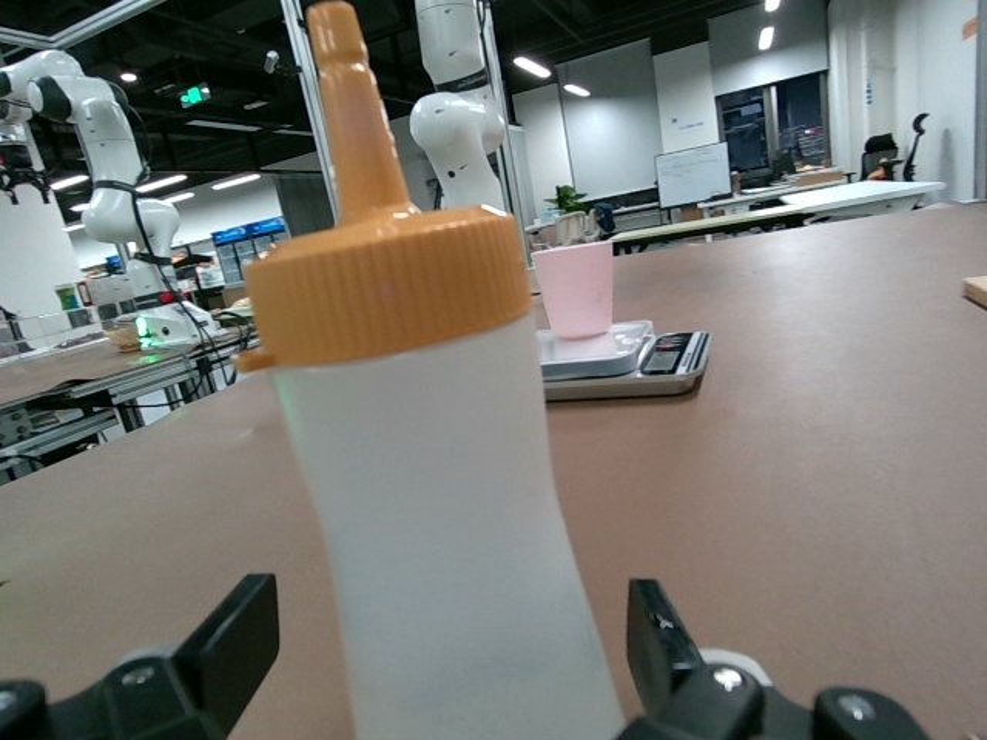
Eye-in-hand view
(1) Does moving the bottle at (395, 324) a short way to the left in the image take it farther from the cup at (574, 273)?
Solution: yes
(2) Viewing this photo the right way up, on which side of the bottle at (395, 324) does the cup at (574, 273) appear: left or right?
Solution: right
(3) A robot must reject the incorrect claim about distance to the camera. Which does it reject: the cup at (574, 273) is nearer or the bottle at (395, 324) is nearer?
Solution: the cup is nearer
